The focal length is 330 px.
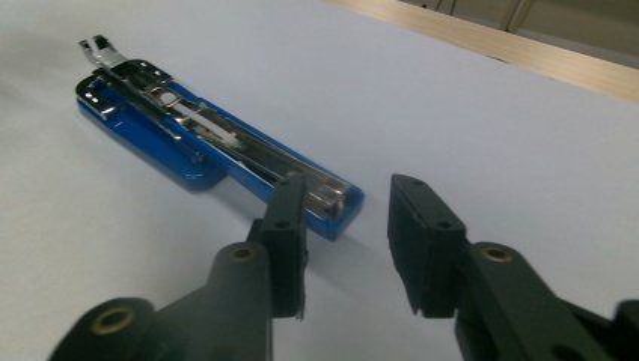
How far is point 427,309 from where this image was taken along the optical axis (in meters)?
0.08

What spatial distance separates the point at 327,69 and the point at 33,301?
226 mm

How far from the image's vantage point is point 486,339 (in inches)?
2.41

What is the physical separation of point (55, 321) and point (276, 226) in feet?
0.43

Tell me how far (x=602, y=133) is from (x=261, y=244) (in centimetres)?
24.5

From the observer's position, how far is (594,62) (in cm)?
30.7

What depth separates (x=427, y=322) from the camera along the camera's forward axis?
0.14m

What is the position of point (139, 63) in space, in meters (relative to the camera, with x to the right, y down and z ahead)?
(-0.126, -0.082, 0.228)

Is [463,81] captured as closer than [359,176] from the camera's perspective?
No

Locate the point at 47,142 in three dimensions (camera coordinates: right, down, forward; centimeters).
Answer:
(-17.4, -2.4, 20.8)

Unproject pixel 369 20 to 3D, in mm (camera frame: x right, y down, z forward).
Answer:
(49, -153, 311)

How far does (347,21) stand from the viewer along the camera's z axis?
12.15 inches

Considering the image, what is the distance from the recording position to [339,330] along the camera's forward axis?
0.451 ft

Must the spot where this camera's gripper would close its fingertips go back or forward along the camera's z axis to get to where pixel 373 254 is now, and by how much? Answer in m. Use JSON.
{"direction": "forward", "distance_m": 0.047}

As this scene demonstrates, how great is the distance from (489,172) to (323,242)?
0.11m

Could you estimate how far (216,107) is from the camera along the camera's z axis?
0.18 meters

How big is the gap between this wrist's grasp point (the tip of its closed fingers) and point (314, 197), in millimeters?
19

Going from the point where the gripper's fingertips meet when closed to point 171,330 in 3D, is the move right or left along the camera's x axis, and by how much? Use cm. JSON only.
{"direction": "left", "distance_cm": 3.5}

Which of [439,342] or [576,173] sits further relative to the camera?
[576,173]

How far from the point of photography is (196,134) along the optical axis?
0.550 feet

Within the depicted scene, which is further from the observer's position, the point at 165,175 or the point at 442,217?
the point at 165,175

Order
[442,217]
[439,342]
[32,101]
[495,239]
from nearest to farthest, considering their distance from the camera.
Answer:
[442,217]
[439,342]
[495,239]
[32,101]

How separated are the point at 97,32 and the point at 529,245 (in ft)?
1.24

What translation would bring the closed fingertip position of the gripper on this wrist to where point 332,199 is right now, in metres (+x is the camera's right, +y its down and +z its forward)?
(-0.004, 0.001, 0.018)

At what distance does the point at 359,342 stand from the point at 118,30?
33.2 cm

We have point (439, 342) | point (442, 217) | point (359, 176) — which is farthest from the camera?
point (359, 176)

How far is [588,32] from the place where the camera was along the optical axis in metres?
1.09
